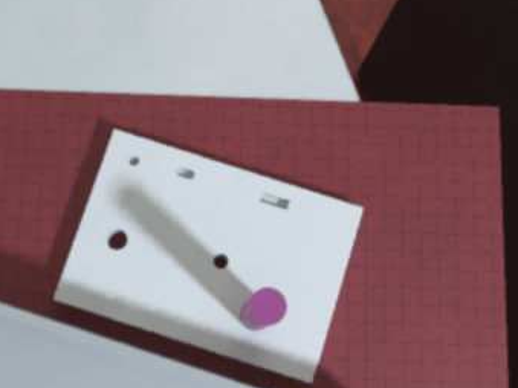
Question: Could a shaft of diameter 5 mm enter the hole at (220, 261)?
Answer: yes

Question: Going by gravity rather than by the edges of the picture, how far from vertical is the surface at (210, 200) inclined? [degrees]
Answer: 90 degrees

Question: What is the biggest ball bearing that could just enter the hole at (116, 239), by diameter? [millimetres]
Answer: 11 mm

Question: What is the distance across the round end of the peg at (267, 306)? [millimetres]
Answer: 16 mm

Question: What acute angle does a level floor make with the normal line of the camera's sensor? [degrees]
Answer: 77 degrees

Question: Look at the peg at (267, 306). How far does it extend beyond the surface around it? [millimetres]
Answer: 70 mm

